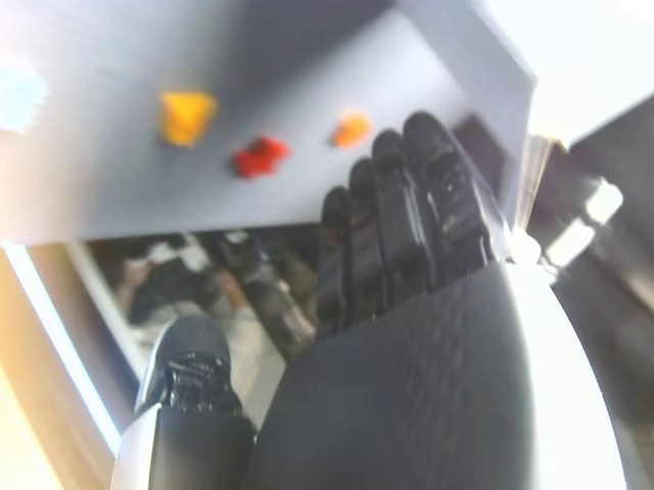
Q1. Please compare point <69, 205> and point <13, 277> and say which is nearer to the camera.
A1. point <69, 205>

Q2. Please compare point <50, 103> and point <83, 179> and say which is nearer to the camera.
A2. point <50, 103>

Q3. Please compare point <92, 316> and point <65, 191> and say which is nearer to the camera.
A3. point <65, 191>

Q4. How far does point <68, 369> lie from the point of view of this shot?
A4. Depth: 43.9 centimeters.

